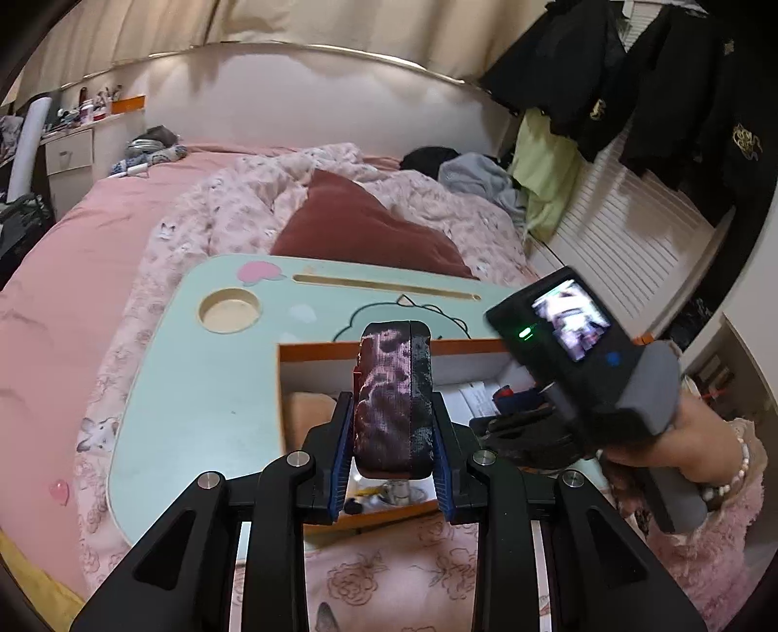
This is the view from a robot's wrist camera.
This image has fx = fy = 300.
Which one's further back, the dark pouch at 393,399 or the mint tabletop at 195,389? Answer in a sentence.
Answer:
Of the dark pouch at 393,399 and the mint tabletop at 195,389, the camera is farther from the mint tabletop.
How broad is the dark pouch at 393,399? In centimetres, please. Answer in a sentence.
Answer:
The breadth of the dark pouch at 393,399 is about 2.7 centimetres.
